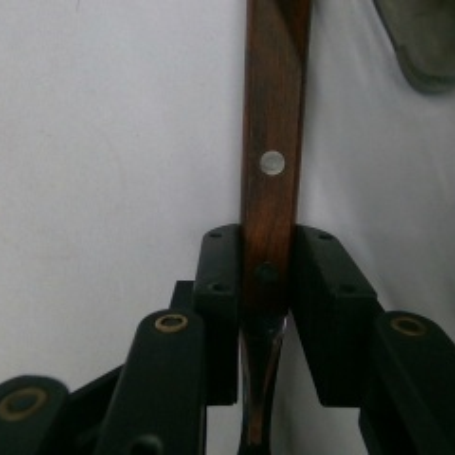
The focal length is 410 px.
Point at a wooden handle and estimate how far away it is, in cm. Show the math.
Position in the image: (277, 44)
Endpoints: (243, 155), (300, 158)
Span in the image = √((300 - 243)² + (158 - 155)²) = 57 px
Physical span ≈ 1.1 cm
Distance from the camera = focal length × physical span / span in the image = 410 × 1.1 / 57 = 7.9 cm
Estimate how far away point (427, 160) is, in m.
0.104
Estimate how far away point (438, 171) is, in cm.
10.4
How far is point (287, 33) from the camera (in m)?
0.076
